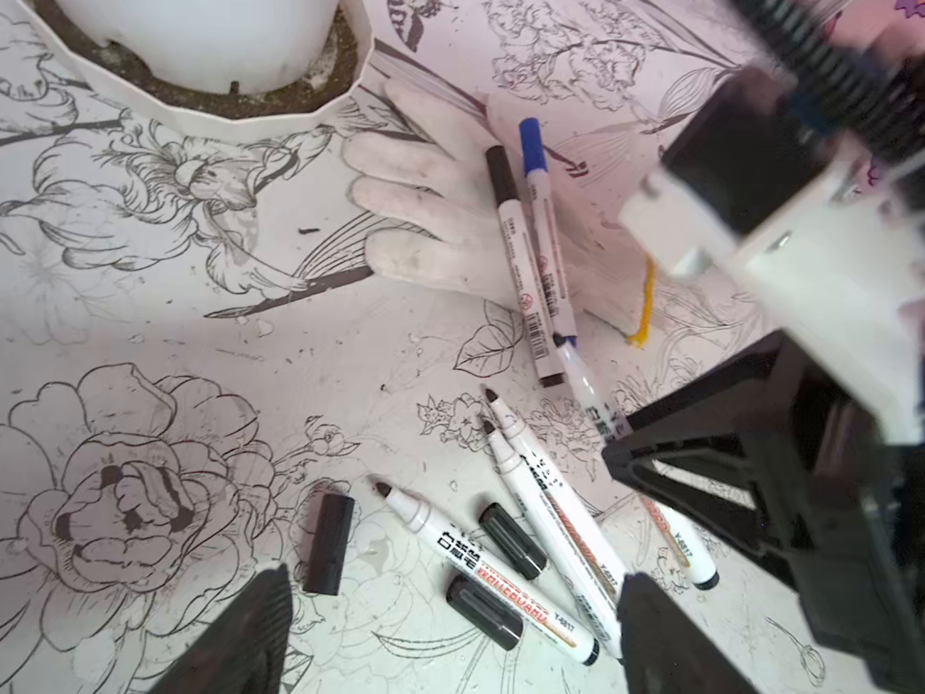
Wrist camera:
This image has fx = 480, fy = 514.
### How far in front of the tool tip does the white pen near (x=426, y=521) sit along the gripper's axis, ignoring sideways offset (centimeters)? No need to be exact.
~9 cm.

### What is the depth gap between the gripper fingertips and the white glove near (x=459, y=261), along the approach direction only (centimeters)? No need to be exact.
~19 cm.

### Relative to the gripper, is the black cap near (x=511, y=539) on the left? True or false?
False.

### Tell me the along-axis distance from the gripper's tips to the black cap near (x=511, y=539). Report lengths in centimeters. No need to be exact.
~9 cm.

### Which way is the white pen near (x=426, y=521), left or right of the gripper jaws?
Left.

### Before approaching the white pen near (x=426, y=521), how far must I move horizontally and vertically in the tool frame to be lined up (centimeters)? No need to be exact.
Left 1 cm, down 7 cm.

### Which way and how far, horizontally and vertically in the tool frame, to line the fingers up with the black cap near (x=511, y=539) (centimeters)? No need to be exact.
Right 2 cm, down 9 cm.

